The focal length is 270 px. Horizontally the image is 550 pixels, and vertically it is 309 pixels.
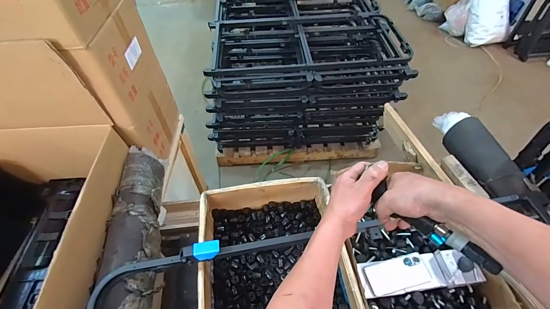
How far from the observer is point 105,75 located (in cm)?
67.3

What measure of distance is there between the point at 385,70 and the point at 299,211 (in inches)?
48.09

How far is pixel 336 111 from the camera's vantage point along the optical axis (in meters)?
2.033

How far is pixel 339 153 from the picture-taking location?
6.064 feet

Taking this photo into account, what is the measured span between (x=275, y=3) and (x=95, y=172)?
6.001 ft

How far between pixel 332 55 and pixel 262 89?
2.785 ft

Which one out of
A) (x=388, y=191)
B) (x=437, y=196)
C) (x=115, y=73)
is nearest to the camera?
(x=437, y=196)

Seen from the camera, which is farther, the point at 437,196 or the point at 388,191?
the point at 388,191

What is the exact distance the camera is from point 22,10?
0.526m

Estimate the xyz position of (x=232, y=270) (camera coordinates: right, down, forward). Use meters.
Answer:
(-0.113, 0.311, 0.729)

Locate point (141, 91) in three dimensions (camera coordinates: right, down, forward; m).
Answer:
(-0.417, -0.197, 0.856)

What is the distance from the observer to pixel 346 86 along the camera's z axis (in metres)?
2.018

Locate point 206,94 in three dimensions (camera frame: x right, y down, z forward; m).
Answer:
(-0.368, -0.321, 1.456)

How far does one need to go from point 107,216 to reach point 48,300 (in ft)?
0.721

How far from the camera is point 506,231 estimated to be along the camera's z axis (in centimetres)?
30.8

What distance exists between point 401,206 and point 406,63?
4.223 feet

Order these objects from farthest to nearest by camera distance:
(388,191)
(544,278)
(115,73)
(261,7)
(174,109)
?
1. (261,7)
2. (174,109)
3. (115,73)
4. (388,191)
5. (544,278)

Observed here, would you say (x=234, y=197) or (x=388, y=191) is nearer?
(x=388, y=191)

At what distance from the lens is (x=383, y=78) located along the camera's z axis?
1.680 meters

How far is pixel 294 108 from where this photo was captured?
1554 millimetres

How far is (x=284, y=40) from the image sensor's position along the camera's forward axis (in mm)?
1727

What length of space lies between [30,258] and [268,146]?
1.260 metres

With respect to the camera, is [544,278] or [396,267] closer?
[544,278]
